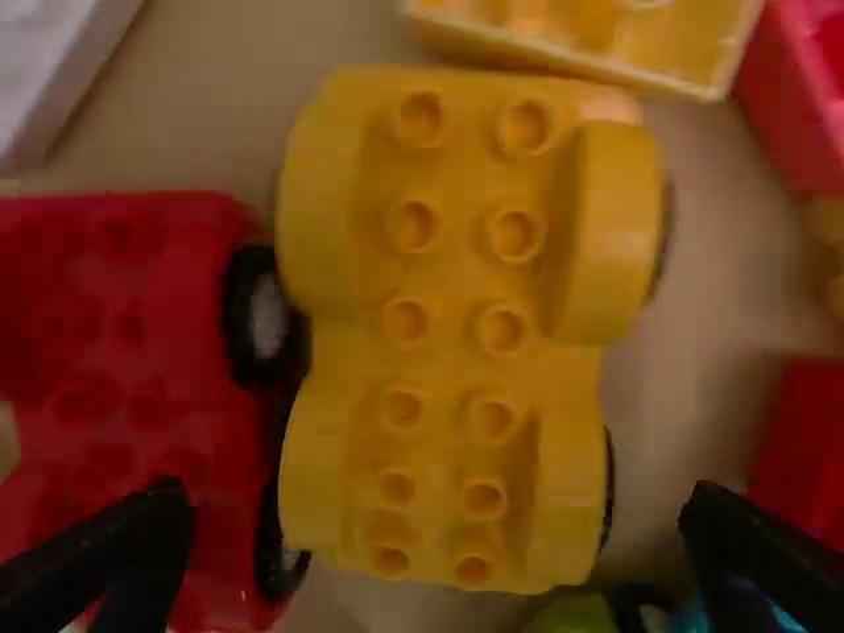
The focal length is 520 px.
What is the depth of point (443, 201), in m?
0.076
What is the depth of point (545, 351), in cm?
8.0
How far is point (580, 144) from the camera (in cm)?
7.0
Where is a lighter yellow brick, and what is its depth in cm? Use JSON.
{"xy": [579, 37], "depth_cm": 7.7}
